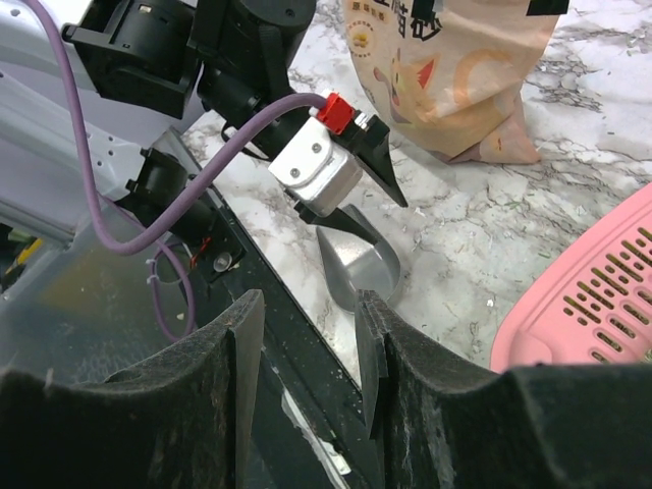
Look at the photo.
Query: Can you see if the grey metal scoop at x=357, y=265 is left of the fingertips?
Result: nope
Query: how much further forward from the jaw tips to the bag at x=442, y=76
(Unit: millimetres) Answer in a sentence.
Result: The forward offset of the bag at x=442, y=76 from the gripper's fingertips along the approach axis is 266 mm.
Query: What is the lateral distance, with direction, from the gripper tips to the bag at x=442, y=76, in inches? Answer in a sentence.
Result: The off-center distance of the bag at x=442, y=76 from the gripper centerline is 4.5 in right.
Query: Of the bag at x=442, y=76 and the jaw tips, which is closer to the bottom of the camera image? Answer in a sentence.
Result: The jaw tips are nearer the bottom of the camera image than the bag at x=442, y=76.
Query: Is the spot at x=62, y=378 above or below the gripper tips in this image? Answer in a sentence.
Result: In the image, the spot at x=62, y=378 is below the gripper tips.
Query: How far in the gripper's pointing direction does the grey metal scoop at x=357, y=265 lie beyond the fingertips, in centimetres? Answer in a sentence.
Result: The remaining forward travel before the fingers are even with the grey metal scoop at x=357, y=265 is 19.1 cm.
